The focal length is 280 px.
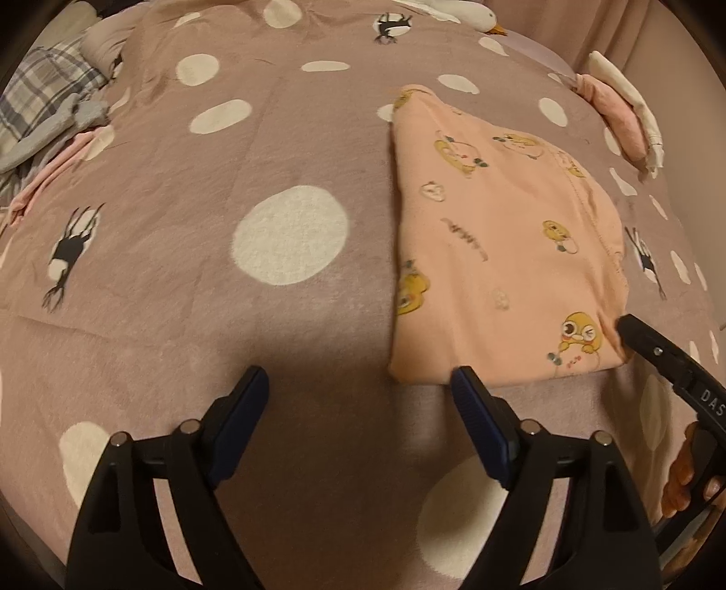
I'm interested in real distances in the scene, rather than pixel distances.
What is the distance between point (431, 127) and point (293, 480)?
21.9 centimetres

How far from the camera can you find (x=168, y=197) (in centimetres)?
15.5

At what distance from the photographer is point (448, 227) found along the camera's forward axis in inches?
4.92

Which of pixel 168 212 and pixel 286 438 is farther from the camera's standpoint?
pixel 168 212

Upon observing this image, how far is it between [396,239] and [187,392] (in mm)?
136

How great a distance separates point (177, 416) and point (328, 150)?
7.83 inches

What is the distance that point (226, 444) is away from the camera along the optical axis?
6.7 centimetres

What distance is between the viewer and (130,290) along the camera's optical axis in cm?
12.0

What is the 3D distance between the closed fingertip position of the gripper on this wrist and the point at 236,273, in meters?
0.081

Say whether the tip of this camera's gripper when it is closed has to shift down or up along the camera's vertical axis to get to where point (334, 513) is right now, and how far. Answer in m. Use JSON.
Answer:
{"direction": "down", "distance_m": 0.055}

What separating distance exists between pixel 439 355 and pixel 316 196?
11.9 cm

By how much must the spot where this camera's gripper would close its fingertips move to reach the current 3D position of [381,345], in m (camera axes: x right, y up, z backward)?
(0.008, 0.012, 0.004)

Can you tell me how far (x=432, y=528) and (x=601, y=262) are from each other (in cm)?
18.7

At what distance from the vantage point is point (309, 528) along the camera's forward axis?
85mm

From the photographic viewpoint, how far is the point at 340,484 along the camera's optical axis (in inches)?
3.80

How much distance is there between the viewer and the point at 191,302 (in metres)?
0.124

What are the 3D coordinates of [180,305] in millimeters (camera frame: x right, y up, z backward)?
(-95, -4, -122)

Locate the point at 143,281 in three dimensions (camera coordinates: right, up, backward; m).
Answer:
(-0.129, 0.009, -0.124)

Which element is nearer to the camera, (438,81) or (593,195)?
(593,195)

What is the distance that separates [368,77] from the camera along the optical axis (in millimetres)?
281

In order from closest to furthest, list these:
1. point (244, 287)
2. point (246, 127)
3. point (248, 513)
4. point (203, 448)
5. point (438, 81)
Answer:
point (203, 448), point (248, 513), point (244, 287), point (246, 127), point (438, 81)

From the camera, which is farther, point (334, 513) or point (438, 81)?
point (438, 81)

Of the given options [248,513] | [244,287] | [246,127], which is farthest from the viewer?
[246,127]

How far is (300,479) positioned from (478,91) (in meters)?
0.490

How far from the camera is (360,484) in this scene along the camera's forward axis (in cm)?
9.7

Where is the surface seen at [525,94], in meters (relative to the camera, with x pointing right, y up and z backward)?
(0.283, 0.356, -0.330)

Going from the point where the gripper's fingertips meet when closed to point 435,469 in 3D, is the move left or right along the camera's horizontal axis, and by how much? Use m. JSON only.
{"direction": "right", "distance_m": 0.032}
